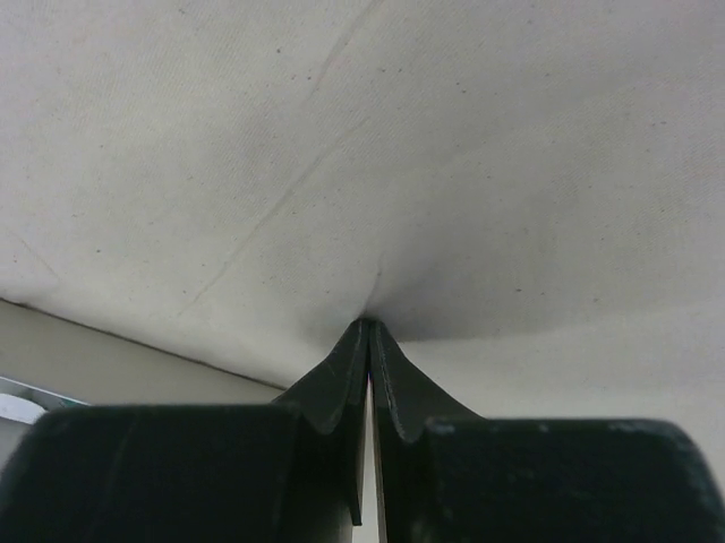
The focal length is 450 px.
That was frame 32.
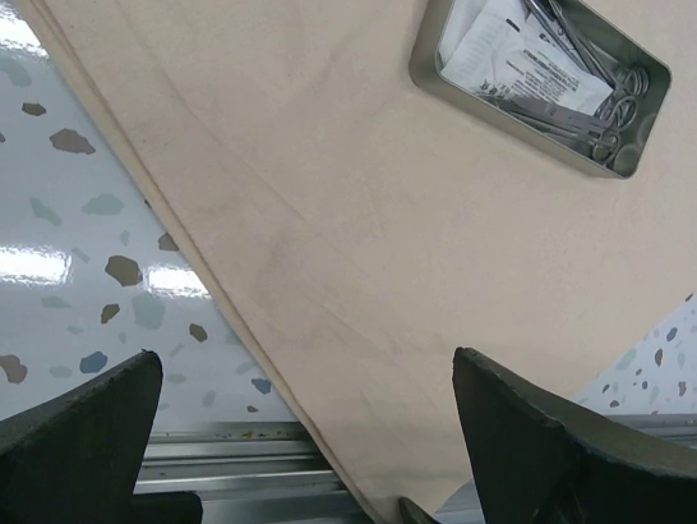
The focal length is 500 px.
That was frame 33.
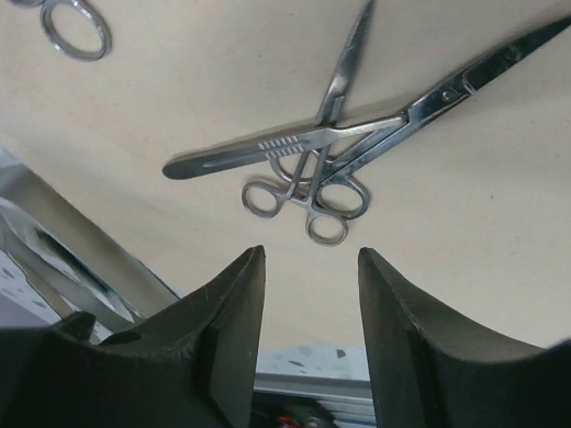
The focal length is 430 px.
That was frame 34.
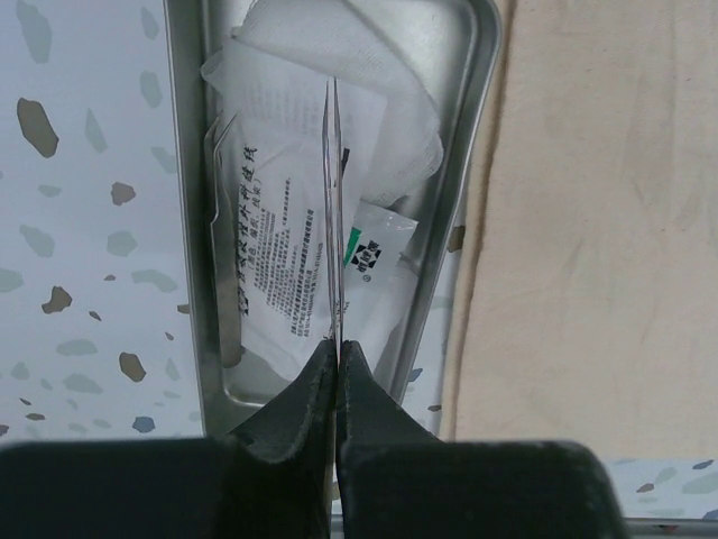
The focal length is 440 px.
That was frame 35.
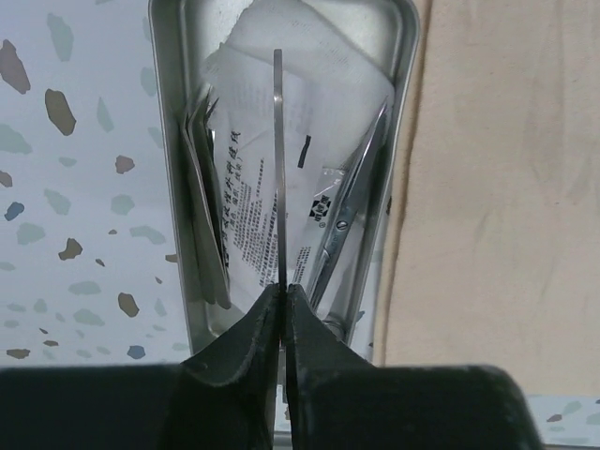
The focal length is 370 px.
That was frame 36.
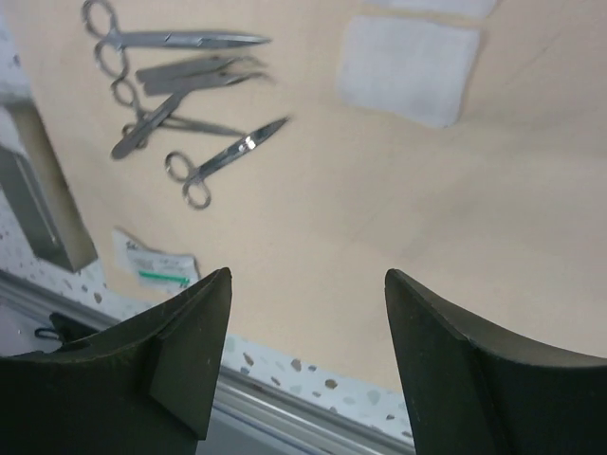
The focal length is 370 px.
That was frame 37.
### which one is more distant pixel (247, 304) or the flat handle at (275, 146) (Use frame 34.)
the flat handle at (275, 146)

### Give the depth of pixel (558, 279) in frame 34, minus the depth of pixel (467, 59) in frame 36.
2.3 inches

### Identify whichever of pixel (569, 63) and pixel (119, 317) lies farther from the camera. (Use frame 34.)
pixel (119, 317)

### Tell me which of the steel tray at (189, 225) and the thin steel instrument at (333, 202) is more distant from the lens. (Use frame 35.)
the steel tray

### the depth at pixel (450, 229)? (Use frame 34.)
7.8 inches

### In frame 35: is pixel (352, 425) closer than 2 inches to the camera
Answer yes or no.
no

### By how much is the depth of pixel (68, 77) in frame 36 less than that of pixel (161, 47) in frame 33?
4.2 inches

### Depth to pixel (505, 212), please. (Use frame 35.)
6.4 inches

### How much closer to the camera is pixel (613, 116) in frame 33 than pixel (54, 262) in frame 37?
2.9 inches

